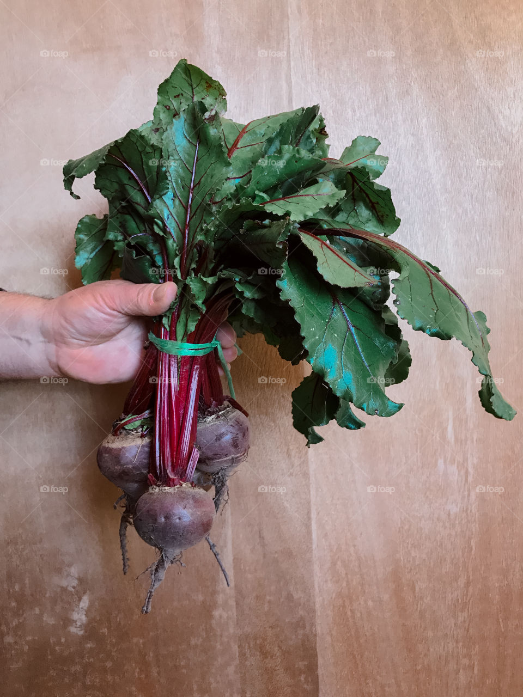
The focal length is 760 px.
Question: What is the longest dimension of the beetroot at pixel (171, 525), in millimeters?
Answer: around 113 mm

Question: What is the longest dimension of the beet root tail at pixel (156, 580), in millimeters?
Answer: around 55 mm

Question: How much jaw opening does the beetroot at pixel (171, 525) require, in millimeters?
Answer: around 68 mm

